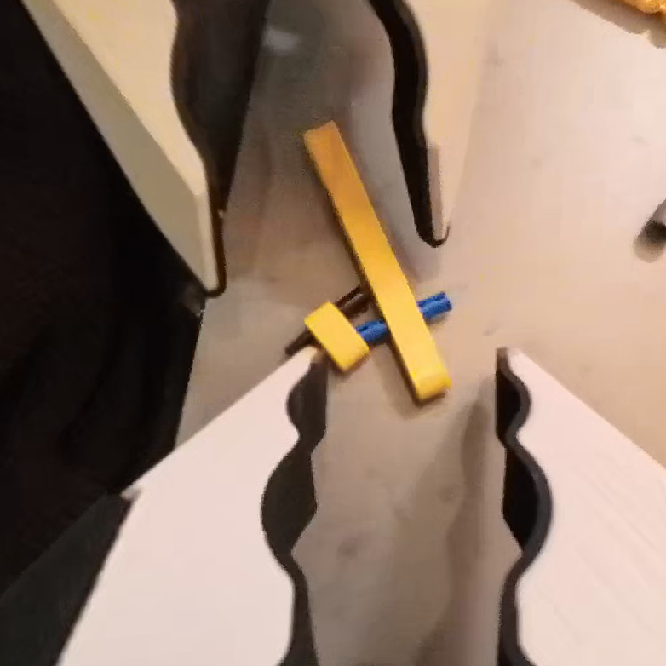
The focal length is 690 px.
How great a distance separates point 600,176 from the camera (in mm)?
174

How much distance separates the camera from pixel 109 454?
0.228 metres

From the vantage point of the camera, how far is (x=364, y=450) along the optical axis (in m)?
0.161

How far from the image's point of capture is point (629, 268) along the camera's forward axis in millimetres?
167

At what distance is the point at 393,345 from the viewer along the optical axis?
0.167m

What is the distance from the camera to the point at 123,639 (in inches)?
2.89

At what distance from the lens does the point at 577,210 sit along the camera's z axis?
17.3 cm
